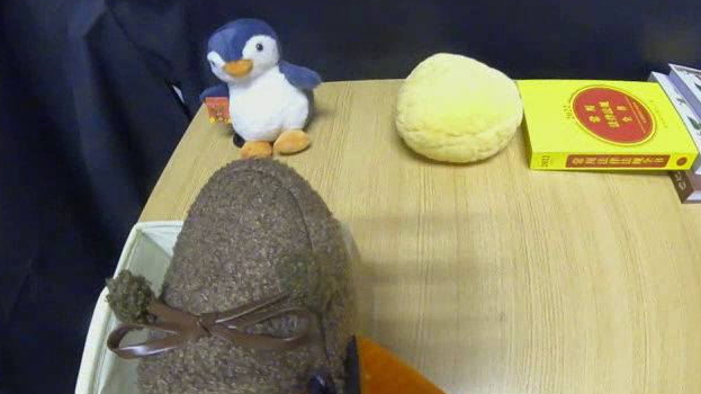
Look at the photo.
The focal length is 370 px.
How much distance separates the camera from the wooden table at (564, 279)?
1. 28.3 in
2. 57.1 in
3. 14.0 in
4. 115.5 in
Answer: 3.
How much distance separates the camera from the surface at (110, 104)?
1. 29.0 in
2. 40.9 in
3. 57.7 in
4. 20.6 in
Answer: 1.
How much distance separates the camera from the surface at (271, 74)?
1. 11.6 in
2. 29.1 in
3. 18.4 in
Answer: 3.
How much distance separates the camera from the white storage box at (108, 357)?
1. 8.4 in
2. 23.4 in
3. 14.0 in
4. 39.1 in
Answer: 1.
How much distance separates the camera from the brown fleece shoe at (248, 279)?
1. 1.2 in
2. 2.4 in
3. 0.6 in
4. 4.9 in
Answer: 4.
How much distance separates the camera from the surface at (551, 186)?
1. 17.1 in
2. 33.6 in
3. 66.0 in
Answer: 1.
